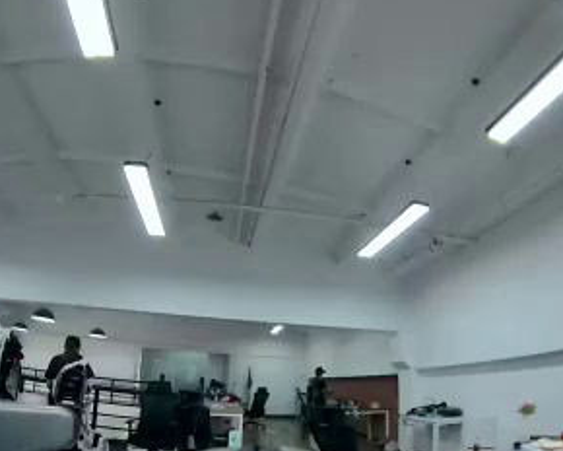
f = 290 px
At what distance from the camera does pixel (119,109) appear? 276 centimeters
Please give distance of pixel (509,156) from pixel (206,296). 423 centimeters
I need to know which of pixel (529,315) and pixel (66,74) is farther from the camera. pixel (529,315)
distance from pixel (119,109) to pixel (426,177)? 332 centimeters
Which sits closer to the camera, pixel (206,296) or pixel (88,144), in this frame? pixel (88,144)
